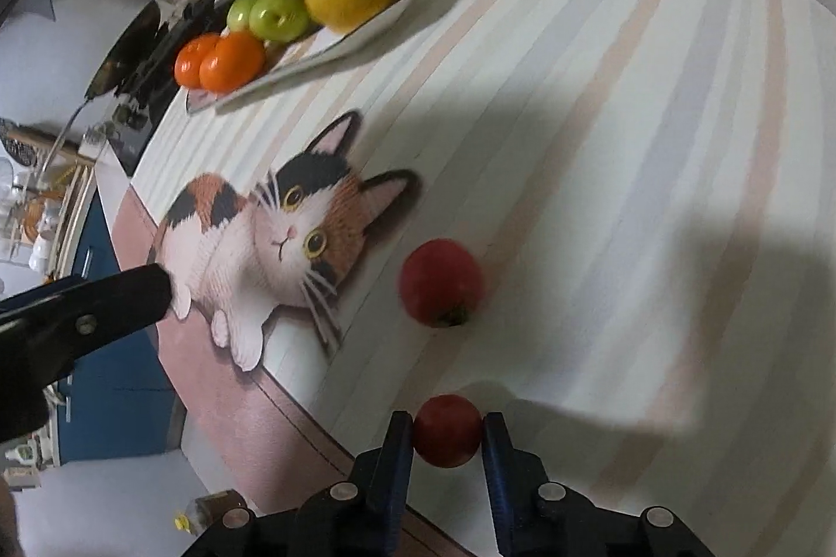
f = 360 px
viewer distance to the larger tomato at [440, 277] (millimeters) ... 122
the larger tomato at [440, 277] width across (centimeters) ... 3.1
